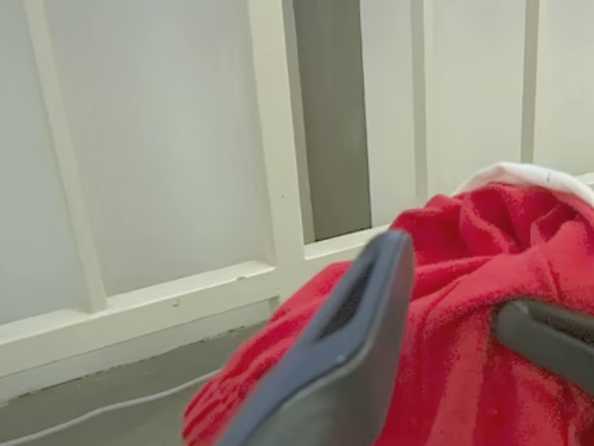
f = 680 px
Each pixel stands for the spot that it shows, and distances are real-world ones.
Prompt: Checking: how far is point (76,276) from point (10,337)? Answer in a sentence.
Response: Taking depth into account, point (76,276) and point (10,337) are 0.080 m apart.

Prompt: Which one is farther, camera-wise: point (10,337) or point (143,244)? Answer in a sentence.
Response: Between point (10,337) and point (143,244), the more distant from the lens is point (143,244).

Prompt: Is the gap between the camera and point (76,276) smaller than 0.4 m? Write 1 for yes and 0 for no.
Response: 0

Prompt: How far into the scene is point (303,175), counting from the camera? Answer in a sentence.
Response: As far as I can tell, point (303,175) is 1.057 m from the camera.

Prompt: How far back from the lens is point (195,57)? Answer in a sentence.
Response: The distance from the camera to point (195,57) is 1.006 m.

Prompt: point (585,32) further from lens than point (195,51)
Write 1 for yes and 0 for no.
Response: 1

